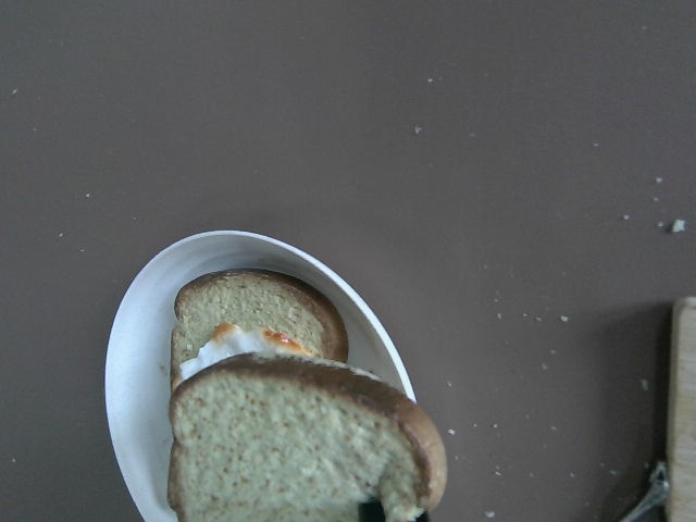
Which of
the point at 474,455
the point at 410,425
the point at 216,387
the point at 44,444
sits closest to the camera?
the point at 410,425

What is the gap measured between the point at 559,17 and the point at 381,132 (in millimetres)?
87

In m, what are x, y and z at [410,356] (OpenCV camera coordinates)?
(0.029, 0.047, 0.242)

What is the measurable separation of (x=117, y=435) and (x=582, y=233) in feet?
0.932

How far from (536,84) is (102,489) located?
0.380 m

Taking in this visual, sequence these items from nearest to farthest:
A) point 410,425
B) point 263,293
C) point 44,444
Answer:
point 410,425 → point 263,293 → point 44,444

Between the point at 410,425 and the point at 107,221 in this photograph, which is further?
the point at 107,221

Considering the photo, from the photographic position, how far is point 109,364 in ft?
0.994

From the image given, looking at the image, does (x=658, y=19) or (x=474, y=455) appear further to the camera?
(x=474, y=455)

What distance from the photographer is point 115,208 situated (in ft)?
1.075

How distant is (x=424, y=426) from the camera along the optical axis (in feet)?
0.482

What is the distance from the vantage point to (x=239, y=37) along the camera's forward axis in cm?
27.1

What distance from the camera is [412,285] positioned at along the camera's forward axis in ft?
0.783

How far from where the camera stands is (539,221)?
0.211 metres

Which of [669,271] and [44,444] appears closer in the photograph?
[669,271]

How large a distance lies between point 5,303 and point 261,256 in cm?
26.6

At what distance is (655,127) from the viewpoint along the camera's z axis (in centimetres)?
18.9

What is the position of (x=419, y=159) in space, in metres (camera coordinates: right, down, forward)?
(0.032, -0.046, 0.232)

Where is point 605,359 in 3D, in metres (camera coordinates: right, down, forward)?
(0.103, 0.040, 0.203)

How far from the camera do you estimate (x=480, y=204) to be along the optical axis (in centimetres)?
22.1

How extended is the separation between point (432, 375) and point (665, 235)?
4.47 inches

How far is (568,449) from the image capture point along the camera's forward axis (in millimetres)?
212
